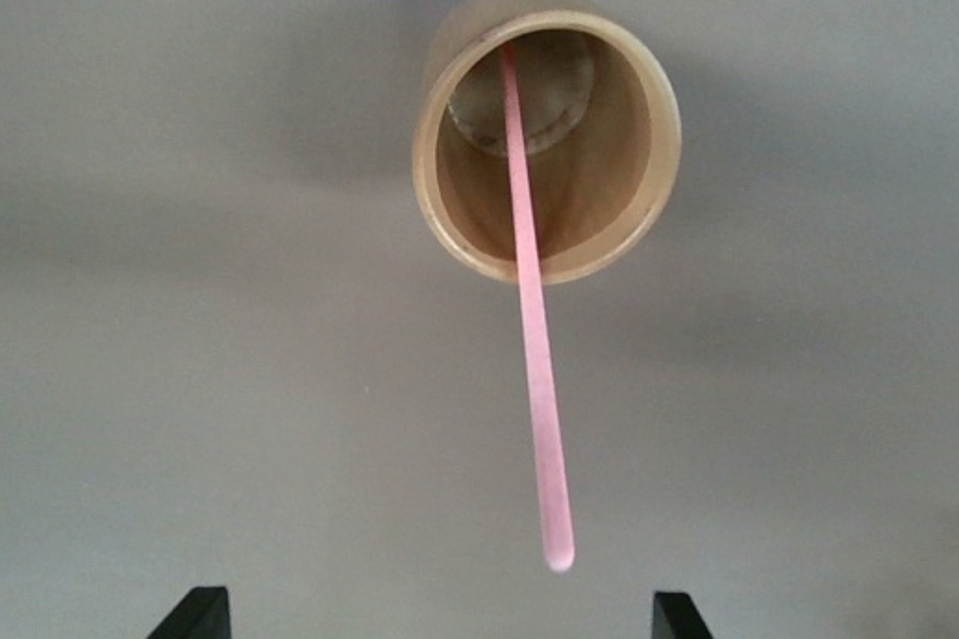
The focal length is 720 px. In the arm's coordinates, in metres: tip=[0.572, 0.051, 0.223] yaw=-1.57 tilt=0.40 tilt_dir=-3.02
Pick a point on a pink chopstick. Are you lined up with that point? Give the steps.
Pink chopstick: at (541, 384)
Where the gripper would land: (444, 241)
Error right in the image ≈ 0.028 m
Error up in the image ≈ 0.021 m, ignoring height (the point only appears below the landing spot because of the viewpoint)
Image right, in the arm's axes = (cos(yaw), sin(yaw)) = (cos(-1.57), sin(-1.57)) = (0.001, -1.000)
Image up, in the arm's axes = (-sin(yaw), cos(yaw)) = (1.000, 0.001)
Move = error right × image right + error up × image up = 0.028 × (0.001, -1.000) + 0.021 × (1.000, 0.001) = (0.021, -0.028) m
Target = tip + move = (0.572, 0.051) + (0.021, -0.028) = (0.593, 0.023) m
Distance to move = √(0.021² + (-0.028)²) = 0.035 m
Lined up (within 0.02 m)? 0.035 ≥ 0.02, so no
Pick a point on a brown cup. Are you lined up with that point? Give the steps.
Brown cup: at (595, 91)
Where the gripper would land: (444, 241)
Error right in the image ≈ 0.068 m
Error up in the image ≈ 0.075 m
Image right, in the arm's axes = (cos(yaw), sin(yaw)) = (cos(-1.57), sin(-1.57)) = (0.001, -1.000)
Image up, in the arm's axes = (-sin(yaw), cos(yaw)) = (1.000, 0.001)
Move = error right × image right + error up × image up = 0.068 × (0.001, -1.000) + 0.075 × (1.000, 0.001) = (0.075, -0.068) m
Target = tip + move = (0.572, 0.051) + (0.075, -0.068) = (0.647, -0.017) m
Distance to move = √(0.075² + (-0.068)²) = 0.101 m
Lined up (within 0.02 m)? 0.101 ≥ 0.02, so no
